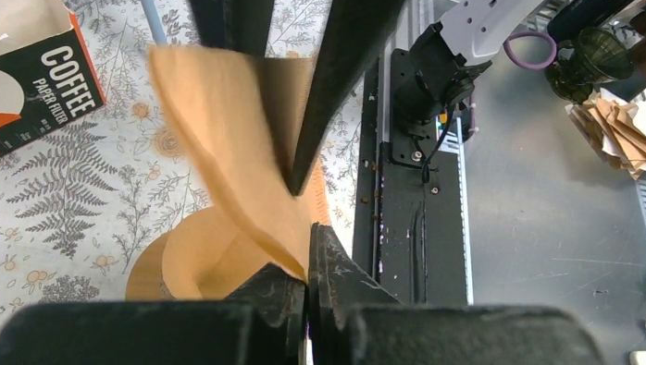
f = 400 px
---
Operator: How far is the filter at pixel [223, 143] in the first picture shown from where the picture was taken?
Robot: Close to 82 millimetres.
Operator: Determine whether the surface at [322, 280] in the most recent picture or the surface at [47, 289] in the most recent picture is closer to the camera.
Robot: Looks like the surface at [322, 280] in the most recent picture.
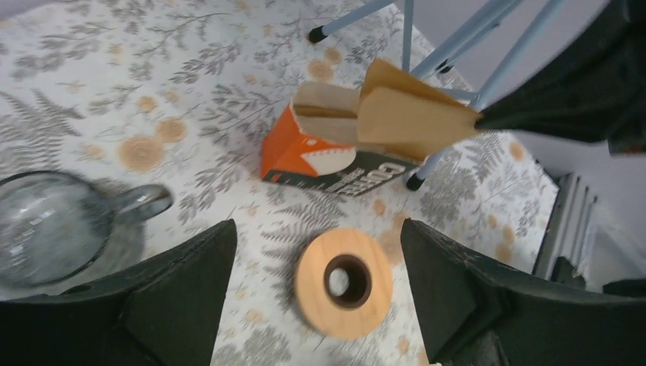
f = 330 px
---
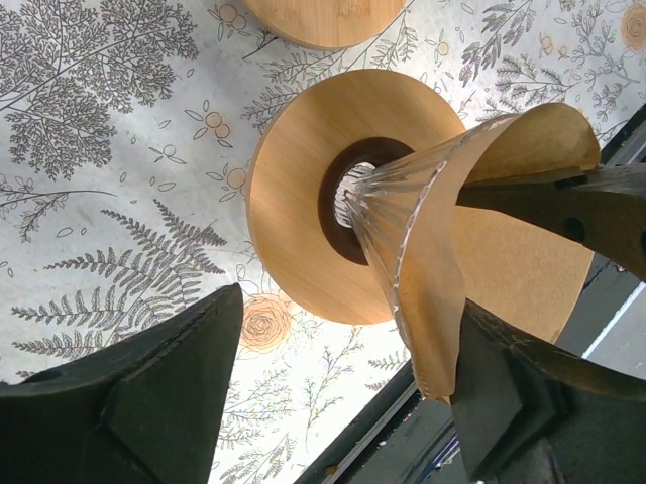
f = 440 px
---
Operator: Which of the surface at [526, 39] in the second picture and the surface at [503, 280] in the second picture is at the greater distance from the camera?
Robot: The surface at [526, 39] in the second picture is further.
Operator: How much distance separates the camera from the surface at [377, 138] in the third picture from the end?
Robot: Maybe 562 millimetres.
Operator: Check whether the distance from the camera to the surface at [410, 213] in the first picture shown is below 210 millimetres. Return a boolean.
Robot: false
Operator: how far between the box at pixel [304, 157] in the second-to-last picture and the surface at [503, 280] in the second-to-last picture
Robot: Looks like 251 millimetres.
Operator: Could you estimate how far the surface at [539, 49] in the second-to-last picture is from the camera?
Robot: Its depth is about 582 millimetres.
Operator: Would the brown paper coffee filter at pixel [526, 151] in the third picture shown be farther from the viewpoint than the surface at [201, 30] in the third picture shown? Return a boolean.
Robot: false
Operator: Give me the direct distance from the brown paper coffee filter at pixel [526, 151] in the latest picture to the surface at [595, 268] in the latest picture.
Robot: My estimate is 327 millimetres.
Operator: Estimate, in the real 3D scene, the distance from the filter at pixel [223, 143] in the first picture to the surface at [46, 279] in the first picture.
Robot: ~406 millimetres
